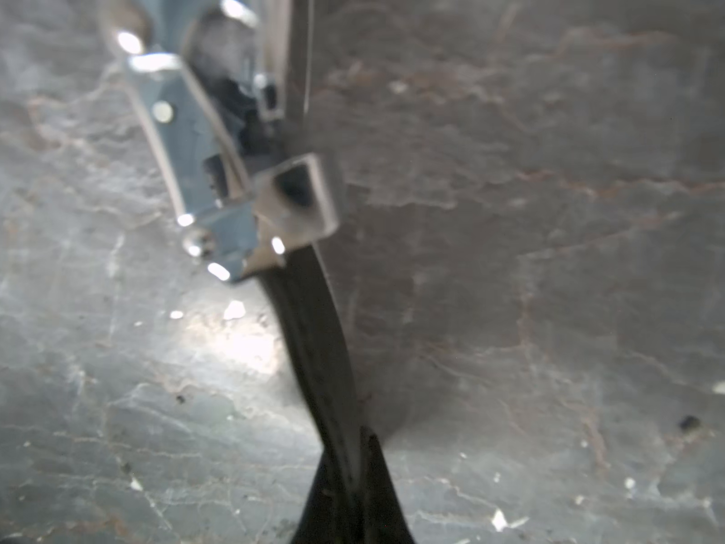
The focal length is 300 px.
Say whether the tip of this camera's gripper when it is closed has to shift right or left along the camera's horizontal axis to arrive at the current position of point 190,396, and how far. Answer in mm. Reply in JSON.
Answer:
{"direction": "left", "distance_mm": 50}

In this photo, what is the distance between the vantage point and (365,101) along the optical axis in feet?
0.208

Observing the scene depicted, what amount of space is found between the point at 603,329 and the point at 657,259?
0.064ft

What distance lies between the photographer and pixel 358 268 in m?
0.076

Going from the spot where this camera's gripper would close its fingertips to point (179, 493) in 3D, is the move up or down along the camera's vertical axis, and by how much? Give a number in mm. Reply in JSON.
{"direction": "down", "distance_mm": 20}

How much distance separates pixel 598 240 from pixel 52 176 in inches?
5.03

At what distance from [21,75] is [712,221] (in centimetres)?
15.4

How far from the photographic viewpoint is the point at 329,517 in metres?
0.062

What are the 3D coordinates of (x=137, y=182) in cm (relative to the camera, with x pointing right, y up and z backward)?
(-5.2, 1.9, -7.0)

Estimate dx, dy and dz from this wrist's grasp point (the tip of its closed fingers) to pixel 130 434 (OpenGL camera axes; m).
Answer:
(-0.073, 0.003, 0.000)

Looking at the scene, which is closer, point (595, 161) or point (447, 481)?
point (595, 161)

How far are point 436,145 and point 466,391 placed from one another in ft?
0.205

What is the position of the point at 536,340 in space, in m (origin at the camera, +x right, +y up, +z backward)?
(0.046, -0.017, -0.081)

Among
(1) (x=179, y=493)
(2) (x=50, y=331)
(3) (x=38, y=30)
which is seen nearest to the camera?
(3) (x=38, y=30)

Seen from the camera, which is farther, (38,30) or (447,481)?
(447,481)

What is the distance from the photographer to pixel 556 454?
0.094 m

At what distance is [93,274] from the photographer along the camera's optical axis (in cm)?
7.7

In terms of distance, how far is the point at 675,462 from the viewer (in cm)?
9.4

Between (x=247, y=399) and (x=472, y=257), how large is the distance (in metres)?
0.073

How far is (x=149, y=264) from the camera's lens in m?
0.076

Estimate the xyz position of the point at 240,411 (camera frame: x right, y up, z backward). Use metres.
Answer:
(-0.037, -0.039, -0.091)

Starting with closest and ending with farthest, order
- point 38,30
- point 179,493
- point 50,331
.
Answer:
point 38,30 < point 50,331 < point 179,493

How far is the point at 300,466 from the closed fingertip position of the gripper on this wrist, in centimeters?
2.1

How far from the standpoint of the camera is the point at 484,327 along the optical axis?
8.0 centimetres

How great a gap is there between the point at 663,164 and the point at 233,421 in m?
0.125

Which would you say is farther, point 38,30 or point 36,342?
point 36,342

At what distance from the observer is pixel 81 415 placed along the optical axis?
0.093m
